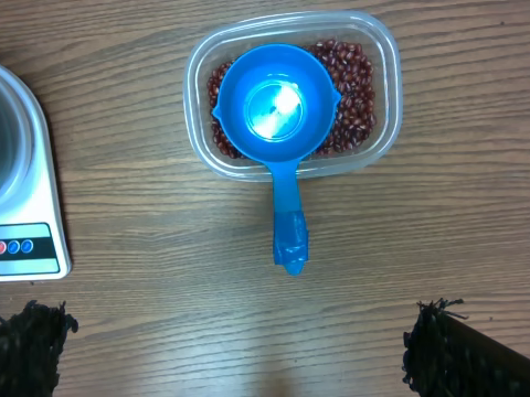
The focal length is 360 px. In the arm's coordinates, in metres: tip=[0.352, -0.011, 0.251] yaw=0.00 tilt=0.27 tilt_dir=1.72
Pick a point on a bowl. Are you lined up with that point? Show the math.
Bowl: pixel (296, 28)
Spot straight below the gripper: (253, 190)
Gap right in the picture ≈ 0.030 m
Gap up in the picture ≈ 0.131 m
Picture right, in the arm's axes = (cos(yaw), sin(yaw)) = (cos(0.00), sin(0.00)) = (1.000, 0.000)
Picture up, in the arm's axes = (-sin(yaw), cos(yaw)) = (0.000, 1.000)
Move = gap right × picture right + gap up × picture up = 0.030 × (1.000, 0.000) + 0.131 × (0.000, 1.000) = (0.030, 0.131) m
Target = tip + move = (0.352, -0.011) + (0.030, 0.131) = (0.382, 0.120) m
Distance to move = √(0.030² + 0.131²) = 0.134 m
Lined up (within 0.02 m)? 0.134 ≥ 0.02, so no
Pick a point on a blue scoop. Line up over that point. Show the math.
Blue scoop: pixel (279, 97)
Spot straight below the gripper: (253, 190)
Gap right in the picture ≈ 0.021 m
Gap up in the picture ≈ 0.085 m
Picture right, in the arm's axes = (cos(yaw), sin(yaw)) = (cos(0.00), sin(0.00)) = (1.000, 0.000)
Picture up, in the arm's axes = (-sin(yaw), cos(yaw)) = (0.000, 1.000)
Move = gap right × picture right + gap up × picture up = 0.021 × (1.000, 0.000) + 0.085 × (0.000, 1.000) = (0.021, 0.085) m
Target = tip + move = (0.352, -0.011) + (0.021, 0.085) = (0.373, 0.074) m
Distance to move = √(0.021² + 0.085²) = 0.088 m
Lined up to begin with (within 0.02 m)? 0.088 ≥ 0.02, so no
